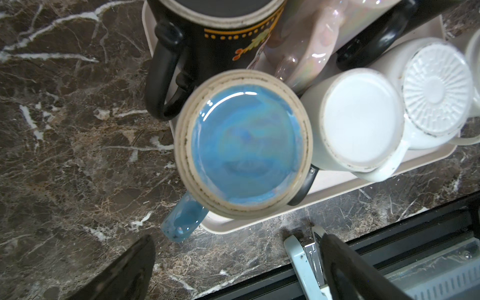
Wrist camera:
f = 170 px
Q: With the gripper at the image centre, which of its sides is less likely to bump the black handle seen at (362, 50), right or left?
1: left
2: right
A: 1
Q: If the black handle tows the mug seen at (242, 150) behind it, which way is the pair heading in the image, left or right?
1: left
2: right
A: 2
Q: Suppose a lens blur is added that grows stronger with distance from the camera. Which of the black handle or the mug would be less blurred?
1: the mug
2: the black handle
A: 1
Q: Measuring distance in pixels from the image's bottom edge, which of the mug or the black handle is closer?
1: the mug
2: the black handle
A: 1
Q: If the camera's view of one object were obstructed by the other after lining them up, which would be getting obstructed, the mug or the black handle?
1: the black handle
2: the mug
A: 1
